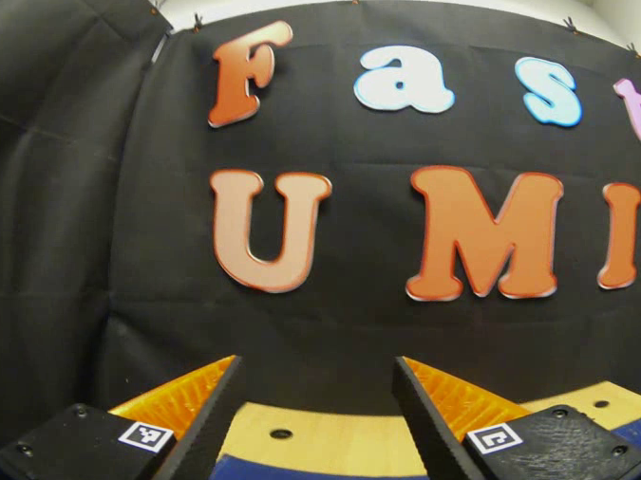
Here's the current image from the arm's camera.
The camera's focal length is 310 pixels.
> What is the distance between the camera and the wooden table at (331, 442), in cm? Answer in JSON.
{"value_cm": 60}
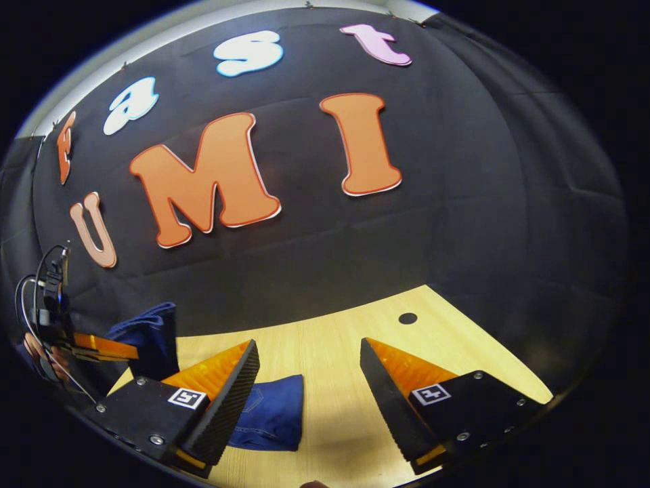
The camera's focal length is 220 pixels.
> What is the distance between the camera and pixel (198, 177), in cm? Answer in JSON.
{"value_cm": 48}
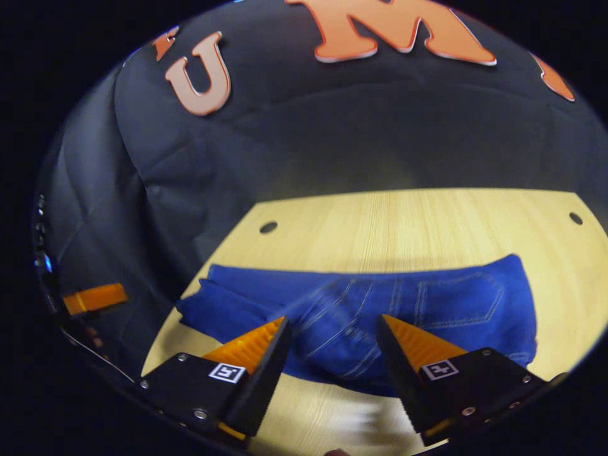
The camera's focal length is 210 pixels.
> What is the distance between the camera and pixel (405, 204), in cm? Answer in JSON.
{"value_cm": 36}
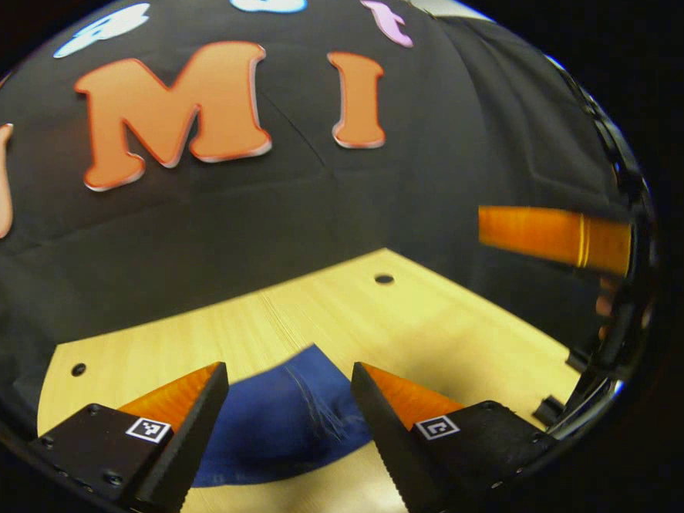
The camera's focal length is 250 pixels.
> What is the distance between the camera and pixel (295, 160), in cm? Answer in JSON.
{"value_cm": 41}
